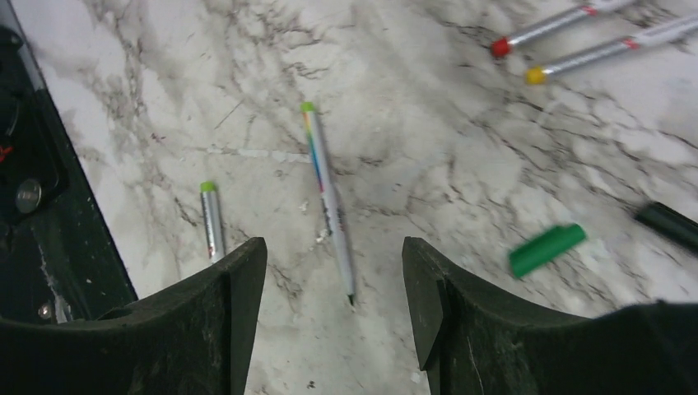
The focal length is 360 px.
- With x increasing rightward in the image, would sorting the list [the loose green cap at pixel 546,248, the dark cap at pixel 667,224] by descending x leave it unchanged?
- No
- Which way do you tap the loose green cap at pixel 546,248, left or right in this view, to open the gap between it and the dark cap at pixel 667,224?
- Left
